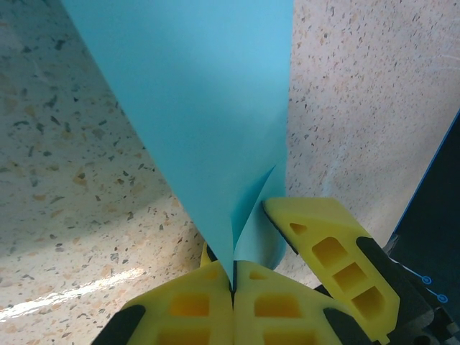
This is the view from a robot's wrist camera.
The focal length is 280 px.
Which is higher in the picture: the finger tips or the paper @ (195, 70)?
The paper @ (195, 70)
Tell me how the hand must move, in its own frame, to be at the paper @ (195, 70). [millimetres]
Left: 13 millimetres, up: 61 millimetres, forward: 30 millimetres
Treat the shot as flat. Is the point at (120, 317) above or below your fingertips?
Below
